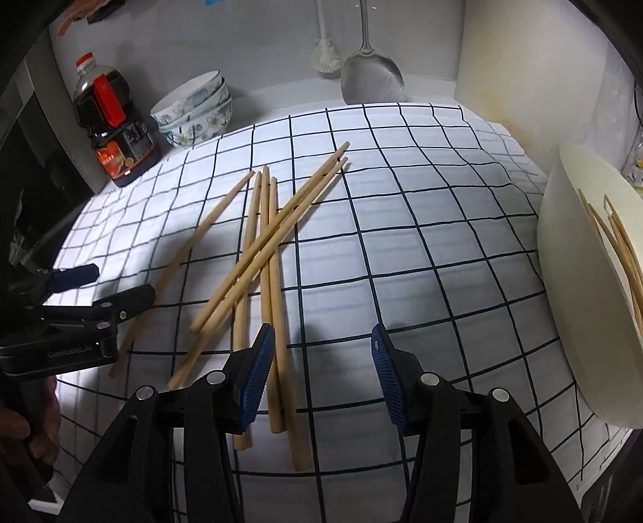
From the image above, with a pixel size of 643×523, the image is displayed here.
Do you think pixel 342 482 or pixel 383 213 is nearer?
pixel 342 482

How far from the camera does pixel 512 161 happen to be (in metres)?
0.23

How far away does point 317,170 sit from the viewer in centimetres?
22.2

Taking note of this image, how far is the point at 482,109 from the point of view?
0.942 ft

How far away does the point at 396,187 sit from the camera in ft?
0.68

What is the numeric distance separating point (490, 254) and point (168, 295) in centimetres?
26.0

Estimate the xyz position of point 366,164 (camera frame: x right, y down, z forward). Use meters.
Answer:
(0.044, -0.110, 0.229)

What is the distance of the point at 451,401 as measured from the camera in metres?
0.06

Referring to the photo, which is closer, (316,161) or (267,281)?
(267,281)

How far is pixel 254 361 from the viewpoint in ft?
0.29

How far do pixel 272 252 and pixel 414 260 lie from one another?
4.03 inches

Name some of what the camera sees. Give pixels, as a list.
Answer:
- basin [563, 282]

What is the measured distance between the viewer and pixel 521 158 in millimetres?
227

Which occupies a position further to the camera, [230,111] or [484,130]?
[230,111]

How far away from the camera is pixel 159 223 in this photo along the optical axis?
222mm

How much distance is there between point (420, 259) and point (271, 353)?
118 millimetres

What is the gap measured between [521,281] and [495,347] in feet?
0.20

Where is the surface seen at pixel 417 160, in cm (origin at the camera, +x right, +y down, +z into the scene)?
(9.9, -11.9, 22.6)
